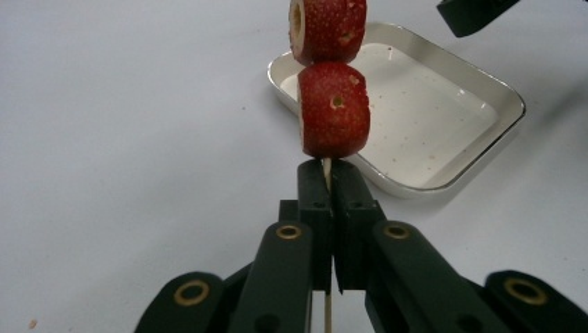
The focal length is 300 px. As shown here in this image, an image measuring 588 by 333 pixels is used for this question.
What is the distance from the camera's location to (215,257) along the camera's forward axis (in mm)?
148

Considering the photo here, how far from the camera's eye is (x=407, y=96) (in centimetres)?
23.6

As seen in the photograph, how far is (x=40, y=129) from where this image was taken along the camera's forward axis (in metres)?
0.19

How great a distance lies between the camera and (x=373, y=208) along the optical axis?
0.08 meters

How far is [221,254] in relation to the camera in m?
0.15

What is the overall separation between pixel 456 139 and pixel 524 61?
16.1 centimetres

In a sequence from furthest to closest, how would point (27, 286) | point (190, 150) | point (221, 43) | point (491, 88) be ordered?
point (221, 43) → point (491, 88) → point (190, 150) → point (27, 286)

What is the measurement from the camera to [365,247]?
7.4 cm

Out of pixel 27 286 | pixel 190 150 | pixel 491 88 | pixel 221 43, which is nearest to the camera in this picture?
pixel 27 286

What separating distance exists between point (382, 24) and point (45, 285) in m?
0.30

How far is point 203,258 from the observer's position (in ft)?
0.48

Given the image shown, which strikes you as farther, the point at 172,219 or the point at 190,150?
the point at 190,150

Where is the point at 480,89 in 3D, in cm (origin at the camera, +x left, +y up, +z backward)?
(-15.0, 6.2, -24.1)

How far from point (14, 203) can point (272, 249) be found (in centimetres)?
17.0

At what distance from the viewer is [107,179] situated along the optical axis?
17.1 centimetres

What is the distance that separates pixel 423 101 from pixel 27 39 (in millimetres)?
330

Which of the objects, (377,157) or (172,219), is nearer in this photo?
(172,219)

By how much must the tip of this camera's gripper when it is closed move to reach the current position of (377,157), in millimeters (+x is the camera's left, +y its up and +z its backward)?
(-44, 13, -80)

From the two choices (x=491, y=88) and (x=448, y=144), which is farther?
(x=491, y=88)

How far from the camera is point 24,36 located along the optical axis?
252 millimetres

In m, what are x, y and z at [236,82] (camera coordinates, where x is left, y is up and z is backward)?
(0.045, 0.065, -0.234)

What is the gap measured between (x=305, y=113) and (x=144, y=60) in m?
0.21

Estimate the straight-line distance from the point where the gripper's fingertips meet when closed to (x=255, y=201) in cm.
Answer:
6.5

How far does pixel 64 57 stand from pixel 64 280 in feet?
0.62

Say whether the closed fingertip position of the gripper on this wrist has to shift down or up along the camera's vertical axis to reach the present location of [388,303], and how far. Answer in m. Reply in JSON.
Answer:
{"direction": "down", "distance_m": 0.022}

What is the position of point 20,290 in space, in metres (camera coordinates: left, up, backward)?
(0.121, -0.055, -0.132)

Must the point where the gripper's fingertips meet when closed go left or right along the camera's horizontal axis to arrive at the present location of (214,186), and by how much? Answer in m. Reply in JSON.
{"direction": "left", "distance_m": 0.056}
